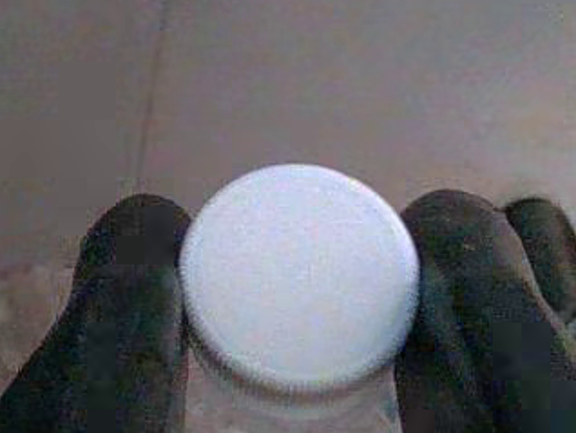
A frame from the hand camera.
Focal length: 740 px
[request] Jaw opening for the white cap? Spell it out.
[reply] one inch
[request] Tell me the distance between the camera and the white cap. Spell it out.
[reply] three inches
